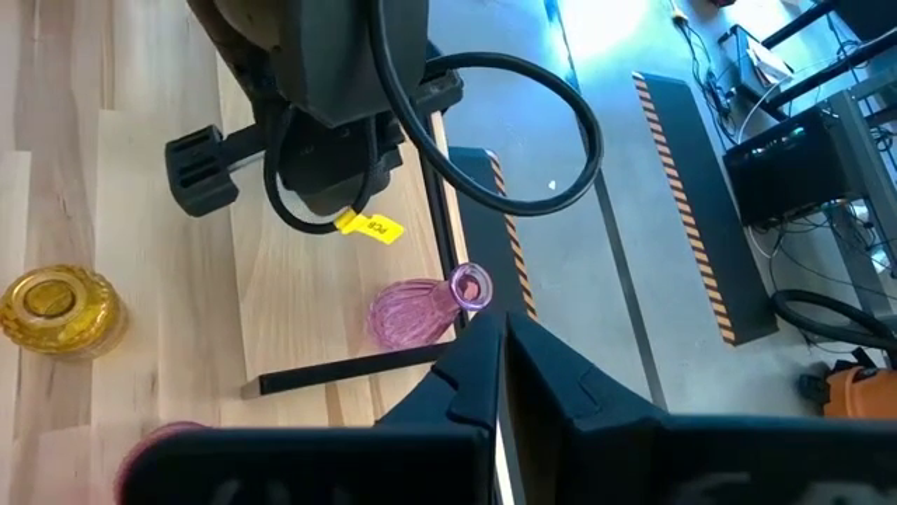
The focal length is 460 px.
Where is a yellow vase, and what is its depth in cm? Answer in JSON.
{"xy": [60, 303], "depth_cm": 28.7}
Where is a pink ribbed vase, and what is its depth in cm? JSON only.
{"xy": [415, 307], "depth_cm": 36.8}
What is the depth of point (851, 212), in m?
2.520
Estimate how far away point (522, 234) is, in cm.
173.3
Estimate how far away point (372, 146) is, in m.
0.224
